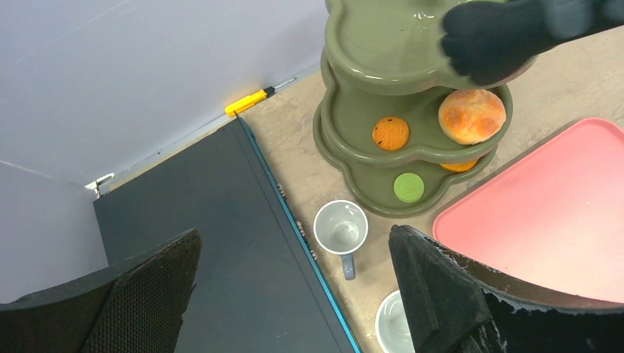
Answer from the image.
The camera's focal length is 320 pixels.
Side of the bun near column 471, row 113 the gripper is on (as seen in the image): left
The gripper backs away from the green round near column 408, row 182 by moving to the left.
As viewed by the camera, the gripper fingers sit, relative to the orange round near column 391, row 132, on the left.
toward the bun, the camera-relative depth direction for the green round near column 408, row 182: closer
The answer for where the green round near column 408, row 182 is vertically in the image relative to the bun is down.
